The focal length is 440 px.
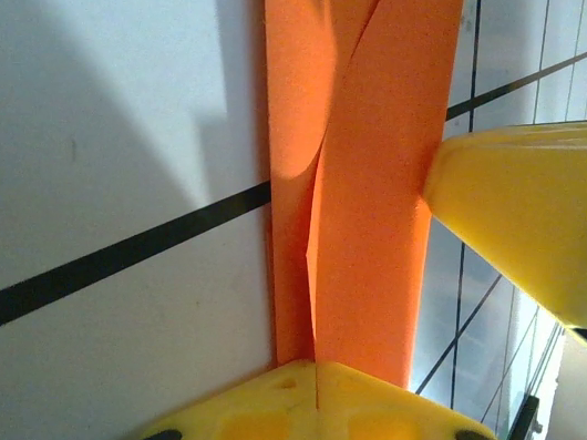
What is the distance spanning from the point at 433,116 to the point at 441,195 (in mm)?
22

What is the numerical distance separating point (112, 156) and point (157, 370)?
3.3 centimetres

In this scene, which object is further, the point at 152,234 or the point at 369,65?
the point at 369,65

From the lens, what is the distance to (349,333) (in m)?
0.10

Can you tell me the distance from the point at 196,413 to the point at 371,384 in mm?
31

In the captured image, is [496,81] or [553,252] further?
[496,81]

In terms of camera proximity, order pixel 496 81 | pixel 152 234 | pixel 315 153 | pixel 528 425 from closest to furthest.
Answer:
pixel 152 234, pixel 315 153, pixel 496 81, pixel 528 425

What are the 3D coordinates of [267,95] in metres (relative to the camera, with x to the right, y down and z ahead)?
(-0.004, -0.021, 0.075)

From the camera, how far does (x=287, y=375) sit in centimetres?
8.3

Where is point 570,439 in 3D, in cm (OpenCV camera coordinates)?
(42.8, 33.8, 65.4)

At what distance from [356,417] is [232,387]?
0.080ft

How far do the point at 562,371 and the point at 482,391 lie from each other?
0.48 metres

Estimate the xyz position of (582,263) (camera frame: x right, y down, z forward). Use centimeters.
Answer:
(5.0, 0.7, 7.4)

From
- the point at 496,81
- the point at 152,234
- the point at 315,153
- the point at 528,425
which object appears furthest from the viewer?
the point at 528,425

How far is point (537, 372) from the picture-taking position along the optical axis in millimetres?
450

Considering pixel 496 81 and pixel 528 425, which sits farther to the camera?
pixel 528 425

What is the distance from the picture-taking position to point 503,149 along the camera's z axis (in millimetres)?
83

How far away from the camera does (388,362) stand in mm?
114

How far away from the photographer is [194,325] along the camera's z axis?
2.82 inches

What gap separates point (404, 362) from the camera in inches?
4.70

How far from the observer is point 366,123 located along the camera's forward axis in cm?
9.1

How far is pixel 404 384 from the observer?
124 mm

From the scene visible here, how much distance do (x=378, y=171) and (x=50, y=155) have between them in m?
0.07
